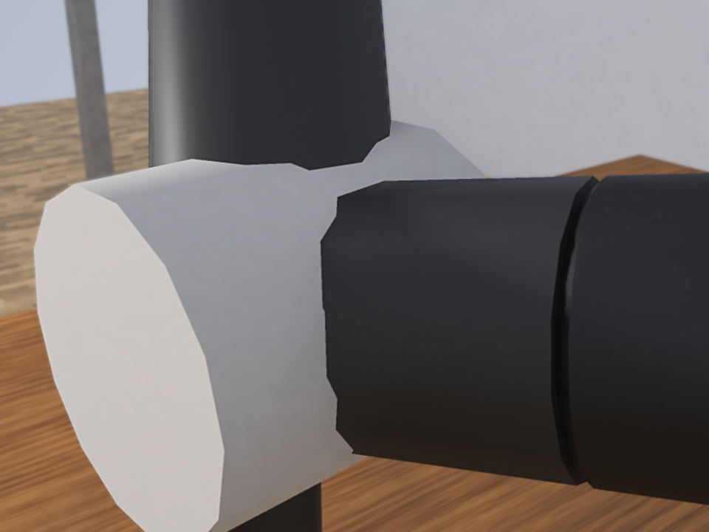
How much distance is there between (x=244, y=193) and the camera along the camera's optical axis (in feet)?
0.546

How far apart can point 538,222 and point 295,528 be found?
27.1 centimetres

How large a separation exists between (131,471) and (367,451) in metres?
0.049

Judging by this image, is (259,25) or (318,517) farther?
(318,517)

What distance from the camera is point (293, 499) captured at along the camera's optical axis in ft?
1.240

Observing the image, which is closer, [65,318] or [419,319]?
[419,319]

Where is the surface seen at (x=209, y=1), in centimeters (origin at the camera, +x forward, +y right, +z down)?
(18.9, -3.1, -5.7)

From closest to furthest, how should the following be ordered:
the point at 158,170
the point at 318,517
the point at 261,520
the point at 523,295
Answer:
1. the point at 523,295
2. the point at 158,170
3. the point at 261,520
4. the point at 318,517

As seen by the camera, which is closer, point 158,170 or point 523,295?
point 523,295

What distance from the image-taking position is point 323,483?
0.555m

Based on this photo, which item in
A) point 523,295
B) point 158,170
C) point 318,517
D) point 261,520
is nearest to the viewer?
point 523,295

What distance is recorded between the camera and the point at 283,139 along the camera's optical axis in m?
0.179

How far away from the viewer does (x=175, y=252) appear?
149 mm

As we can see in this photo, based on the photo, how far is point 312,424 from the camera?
0.530 ft

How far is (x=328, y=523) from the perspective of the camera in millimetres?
519

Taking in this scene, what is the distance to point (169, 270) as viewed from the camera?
14.7 cm

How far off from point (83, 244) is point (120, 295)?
0.59 inches

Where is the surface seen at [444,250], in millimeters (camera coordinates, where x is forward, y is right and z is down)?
(153, 16, -3)

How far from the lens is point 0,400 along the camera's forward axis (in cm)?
64.9

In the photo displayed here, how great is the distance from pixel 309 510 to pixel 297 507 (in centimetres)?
1.1

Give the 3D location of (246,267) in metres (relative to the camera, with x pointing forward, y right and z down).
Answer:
(0.155, -0.019, 0.000)

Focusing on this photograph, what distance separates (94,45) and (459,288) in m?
3.287

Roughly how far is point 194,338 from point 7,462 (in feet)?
1.606
